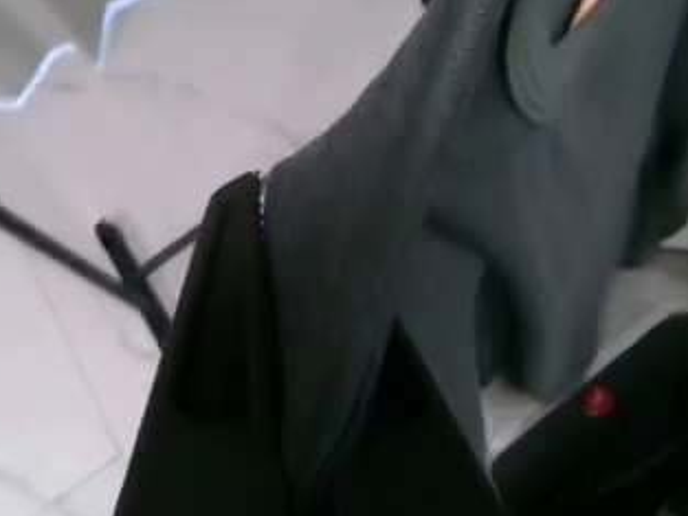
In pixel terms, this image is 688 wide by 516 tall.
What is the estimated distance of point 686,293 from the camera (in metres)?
0.82

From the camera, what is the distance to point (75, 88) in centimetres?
137.8

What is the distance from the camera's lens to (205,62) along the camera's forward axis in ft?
4.42

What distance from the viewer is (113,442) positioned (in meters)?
1.12

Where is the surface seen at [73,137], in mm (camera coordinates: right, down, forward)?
(-532, -238, 1341)

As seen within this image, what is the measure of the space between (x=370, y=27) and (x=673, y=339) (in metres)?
0.76

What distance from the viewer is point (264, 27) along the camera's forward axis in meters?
1.35

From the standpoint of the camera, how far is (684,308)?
81.3 cm

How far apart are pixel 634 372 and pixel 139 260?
2.568ft

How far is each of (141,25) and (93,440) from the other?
825 mm

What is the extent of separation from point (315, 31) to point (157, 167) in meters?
0.39

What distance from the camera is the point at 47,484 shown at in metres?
1.11

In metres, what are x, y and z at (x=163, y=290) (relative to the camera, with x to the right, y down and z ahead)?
(-0.307, 0.058, 1.194)

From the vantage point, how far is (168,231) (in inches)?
48.72

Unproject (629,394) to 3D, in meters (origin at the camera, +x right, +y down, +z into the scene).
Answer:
(0.282, 0.137, 0.797)

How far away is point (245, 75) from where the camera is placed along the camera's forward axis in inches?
52.07
